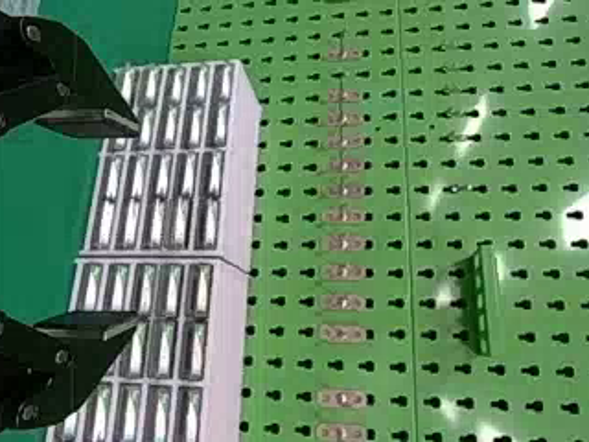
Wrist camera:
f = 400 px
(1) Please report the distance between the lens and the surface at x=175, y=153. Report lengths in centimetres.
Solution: The depth is 62.4 cm.
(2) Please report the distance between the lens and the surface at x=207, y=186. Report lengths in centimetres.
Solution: The depth is 59.7 cm.
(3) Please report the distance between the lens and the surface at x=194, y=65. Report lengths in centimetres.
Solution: The depth is 67.0 cm.
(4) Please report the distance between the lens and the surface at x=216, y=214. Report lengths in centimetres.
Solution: The depth is 57.8 cm.
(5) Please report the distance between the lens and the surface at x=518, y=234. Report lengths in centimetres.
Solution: The depth is 64.9 cm.
